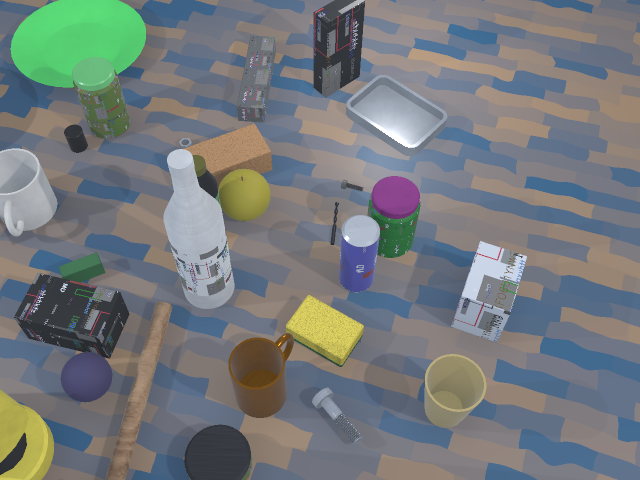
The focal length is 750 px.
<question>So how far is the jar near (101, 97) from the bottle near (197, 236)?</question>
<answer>0.386 metres</answer>
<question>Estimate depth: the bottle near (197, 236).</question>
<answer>0.950 metres</answer>
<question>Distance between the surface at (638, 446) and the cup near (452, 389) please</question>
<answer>0.255 metres</answer>
